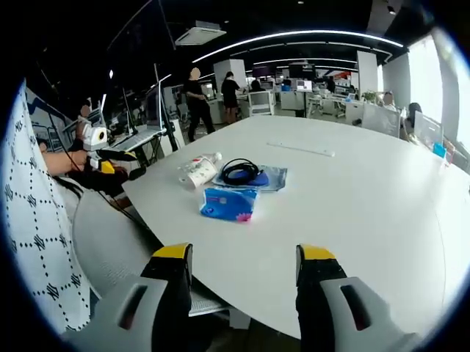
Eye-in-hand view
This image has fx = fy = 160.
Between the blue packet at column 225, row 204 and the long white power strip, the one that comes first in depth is the blue packet.
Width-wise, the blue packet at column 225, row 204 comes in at 7.0 cm.
